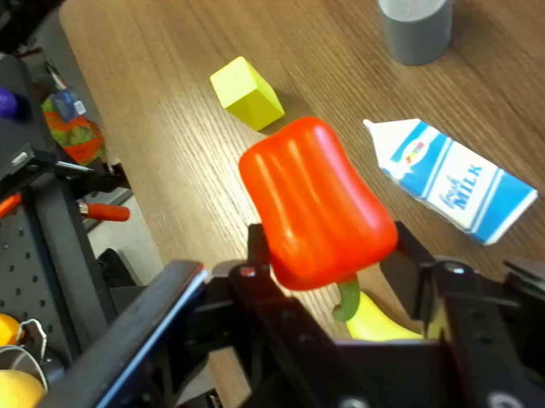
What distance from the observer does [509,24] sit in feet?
0.97

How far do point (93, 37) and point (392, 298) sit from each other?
1.316ft

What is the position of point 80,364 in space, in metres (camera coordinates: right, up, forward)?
(-0.040, -0.034, 0.086)

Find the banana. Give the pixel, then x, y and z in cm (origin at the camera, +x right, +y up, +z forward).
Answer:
(380, 323), at (7.1, -7.9, 27.8)

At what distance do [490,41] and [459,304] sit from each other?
263mm

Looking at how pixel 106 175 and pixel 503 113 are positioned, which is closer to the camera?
pixel 503 113

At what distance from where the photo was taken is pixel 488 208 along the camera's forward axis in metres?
0.24

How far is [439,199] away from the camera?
0.26m

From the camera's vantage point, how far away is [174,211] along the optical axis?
375 mm

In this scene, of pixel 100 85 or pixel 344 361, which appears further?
pixel 100 85

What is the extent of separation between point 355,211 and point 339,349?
0.06 metres

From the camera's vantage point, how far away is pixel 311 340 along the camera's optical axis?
0.09m

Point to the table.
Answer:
(149, 73)

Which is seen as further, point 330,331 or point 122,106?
point 122,106

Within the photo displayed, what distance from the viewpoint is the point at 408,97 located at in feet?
1.03

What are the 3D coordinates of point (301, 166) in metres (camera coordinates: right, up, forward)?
(0.010, 0.013, 0.148)

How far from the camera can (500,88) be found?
292mm

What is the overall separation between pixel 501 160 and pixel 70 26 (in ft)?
1.49

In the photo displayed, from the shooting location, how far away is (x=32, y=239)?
391 millimetres
